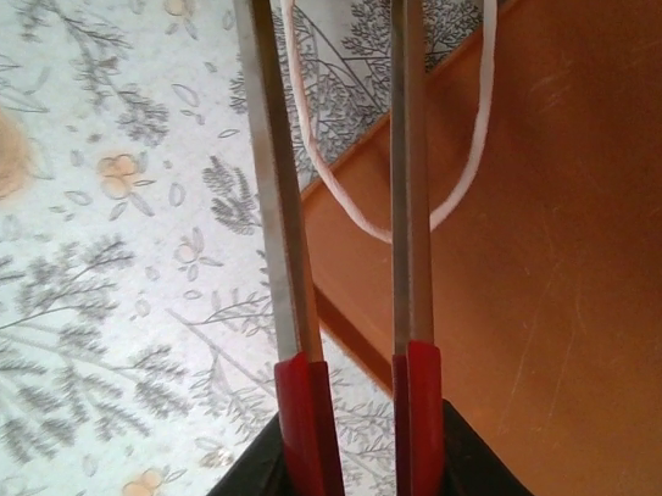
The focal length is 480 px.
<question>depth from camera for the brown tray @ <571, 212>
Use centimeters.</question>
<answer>21.0 cm or so.</answer>
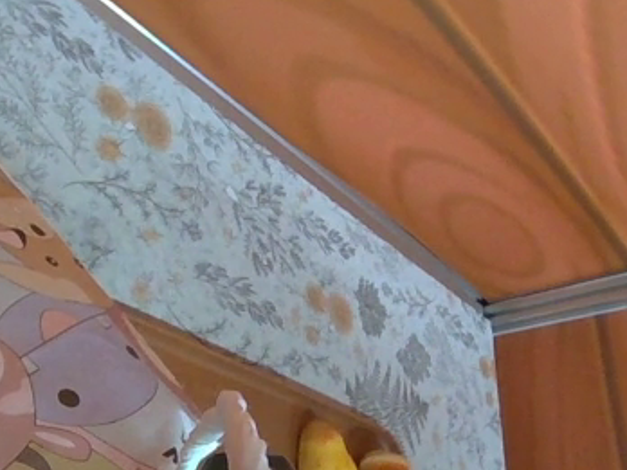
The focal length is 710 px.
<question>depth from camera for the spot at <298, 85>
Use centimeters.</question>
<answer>65.6 cm or so.</answer>
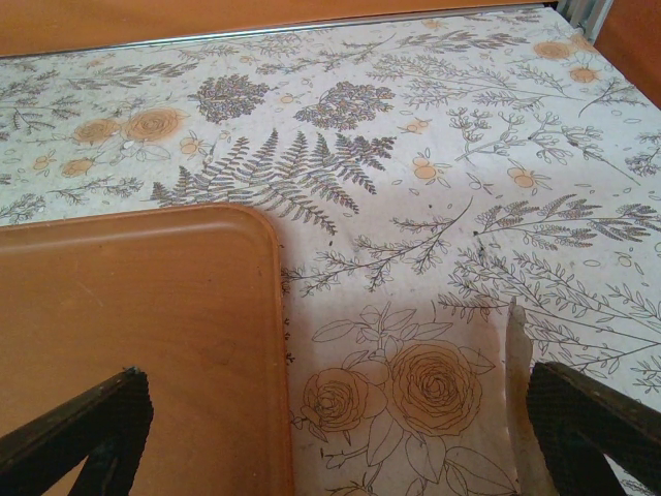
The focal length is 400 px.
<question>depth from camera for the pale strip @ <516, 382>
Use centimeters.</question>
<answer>16.2 cm or so.</answer>
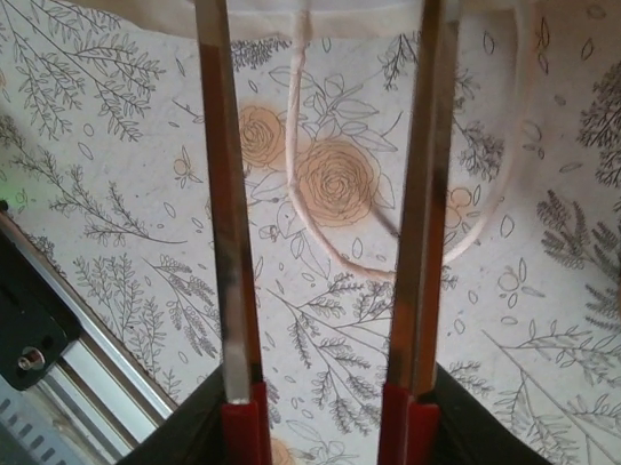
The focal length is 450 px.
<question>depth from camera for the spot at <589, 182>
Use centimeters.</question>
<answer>16.4 cm or so.</answer>
